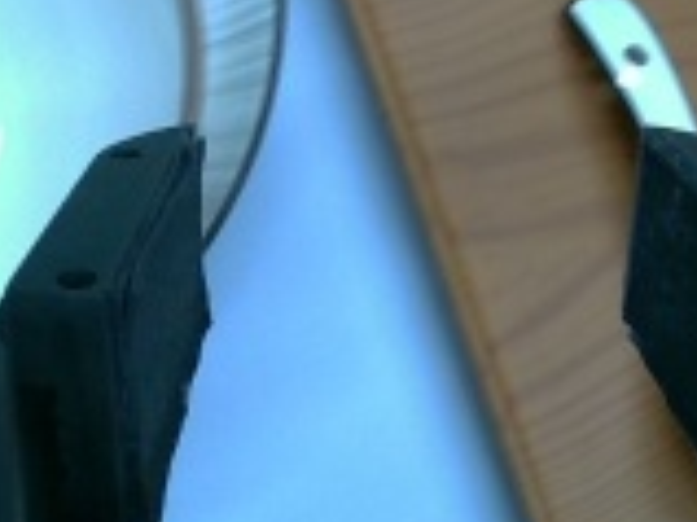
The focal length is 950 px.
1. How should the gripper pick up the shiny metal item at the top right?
Grip it gently, watching for sharp edges.
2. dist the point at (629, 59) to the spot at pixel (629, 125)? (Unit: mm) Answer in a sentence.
I get 16 millimetres.
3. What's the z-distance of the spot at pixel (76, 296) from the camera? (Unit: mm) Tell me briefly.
Looks like 75 millimetres.
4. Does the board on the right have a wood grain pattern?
Yes, it does.
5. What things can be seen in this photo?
Two dark gripper fingers, a wooden board, a shiny metal item, a round-edged object and a blue surface.
